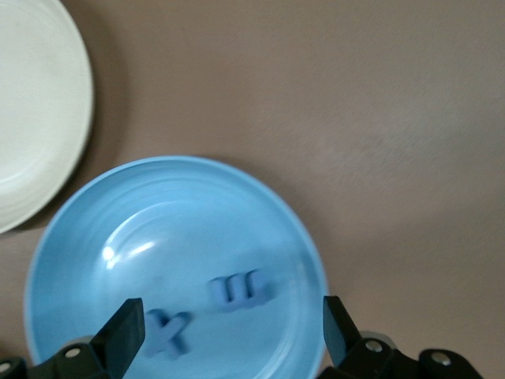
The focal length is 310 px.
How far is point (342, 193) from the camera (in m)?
0.218
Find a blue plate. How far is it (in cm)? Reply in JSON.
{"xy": [95, 238], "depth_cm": 21.9}
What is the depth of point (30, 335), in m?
0.202
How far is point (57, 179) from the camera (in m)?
0.212
